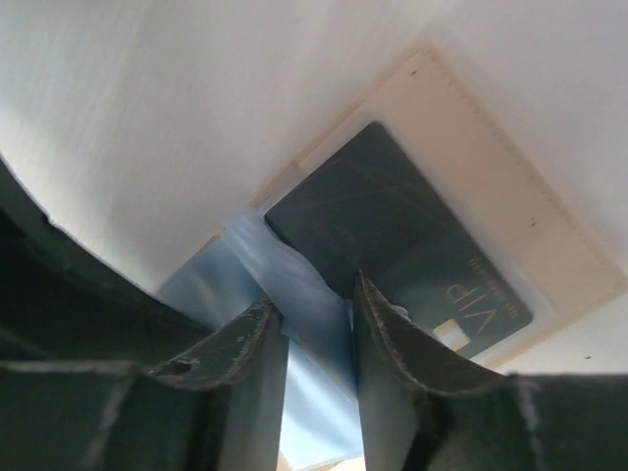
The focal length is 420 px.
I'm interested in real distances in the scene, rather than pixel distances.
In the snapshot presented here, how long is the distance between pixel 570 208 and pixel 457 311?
5.1 cm

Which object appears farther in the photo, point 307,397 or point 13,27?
point 13,27

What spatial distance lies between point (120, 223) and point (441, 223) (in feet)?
0.42

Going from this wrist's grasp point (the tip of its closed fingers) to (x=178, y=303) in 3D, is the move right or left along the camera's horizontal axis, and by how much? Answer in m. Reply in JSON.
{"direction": "left", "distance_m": 0.055}

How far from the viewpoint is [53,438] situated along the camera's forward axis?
3.0 centimetres

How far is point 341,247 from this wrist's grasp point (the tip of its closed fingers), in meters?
0.02

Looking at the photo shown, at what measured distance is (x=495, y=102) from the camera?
0.442ft

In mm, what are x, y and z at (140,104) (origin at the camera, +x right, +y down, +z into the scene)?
(-66, -50, 162)

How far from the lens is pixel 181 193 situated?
16.7 centimetres

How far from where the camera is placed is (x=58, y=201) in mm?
180

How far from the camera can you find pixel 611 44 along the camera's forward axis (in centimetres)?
12.4

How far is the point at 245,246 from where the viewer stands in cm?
14.8

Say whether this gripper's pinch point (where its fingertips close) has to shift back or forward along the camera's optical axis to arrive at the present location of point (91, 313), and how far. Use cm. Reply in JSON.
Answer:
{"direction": "back", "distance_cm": 2.0}

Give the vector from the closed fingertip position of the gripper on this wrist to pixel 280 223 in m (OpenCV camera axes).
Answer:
(-0.015, -0.022, 0.011)

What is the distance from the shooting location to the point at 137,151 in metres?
0.17

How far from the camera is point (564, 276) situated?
0.465 feet

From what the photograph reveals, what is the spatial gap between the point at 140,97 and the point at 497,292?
0.15 metres

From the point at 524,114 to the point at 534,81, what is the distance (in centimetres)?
1.0

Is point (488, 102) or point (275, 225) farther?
point (275, 225)

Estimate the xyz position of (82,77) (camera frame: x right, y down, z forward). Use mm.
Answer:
(-89, -61, 165)

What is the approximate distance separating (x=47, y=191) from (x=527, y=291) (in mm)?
194

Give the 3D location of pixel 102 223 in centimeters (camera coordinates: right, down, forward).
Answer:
(-8.8, -0.5, 17.8)

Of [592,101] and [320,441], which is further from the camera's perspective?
[320,441]

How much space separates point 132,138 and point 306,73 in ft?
0.24

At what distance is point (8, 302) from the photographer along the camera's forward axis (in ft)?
0.38
